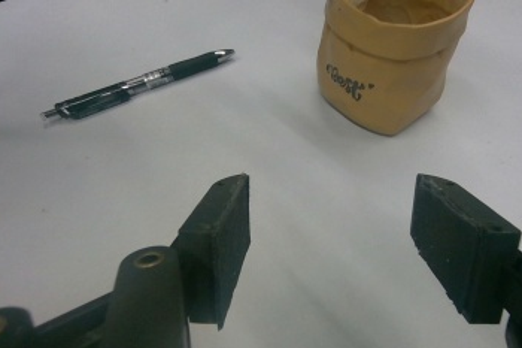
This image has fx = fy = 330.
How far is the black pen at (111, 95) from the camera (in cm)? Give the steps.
Actual size ≈ 14.5 cm
Edges: (43, 119), (231, 55)
Size in the image = √((231 - 43)² + (119 - 55)²) = 199 px
Depth = focal length × actual size / size in the image = 330 × 14.5 / 199 = 24.0 cm
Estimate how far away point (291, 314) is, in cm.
15.1
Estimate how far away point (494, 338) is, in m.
0.140
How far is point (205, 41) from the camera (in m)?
0.291
